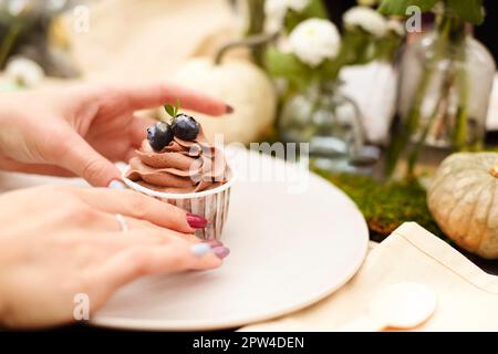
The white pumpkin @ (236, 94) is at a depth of 832 mm.
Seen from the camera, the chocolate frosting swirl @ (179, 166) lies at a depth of 614 mm.
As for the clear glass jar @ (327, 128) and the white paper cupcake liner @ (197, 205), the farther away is the clear glass jar.
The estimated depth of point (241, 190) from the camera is 718 mm.
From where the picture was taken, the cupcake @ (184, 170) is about 615 mm away.
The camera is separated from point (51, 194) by 569 mm.
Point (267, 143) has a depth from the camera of 839 mm.
